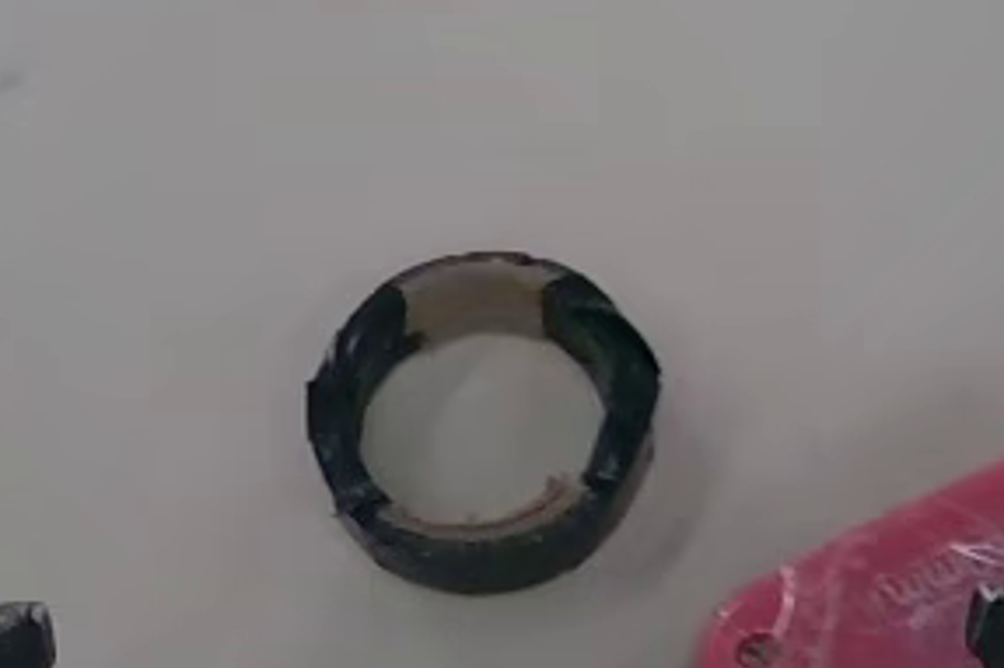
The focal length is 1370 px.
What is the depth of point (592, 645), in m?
0.165
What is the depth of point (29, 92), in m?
0.217
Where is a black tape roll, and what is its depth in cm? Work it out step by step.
Pixel: (502, 292)
Endpoints: (362, 543), (606, 299)
Size in pixels = sqrt((606 - 362)^2 + (543 - 299)^2) = 345 px
Physical size ≈ 4.5 cm
Distance = focal length * physical size / size in pixels = 1370 * 4.5 / 345 = 17.9 cm
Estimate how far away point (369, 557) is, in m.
0.174
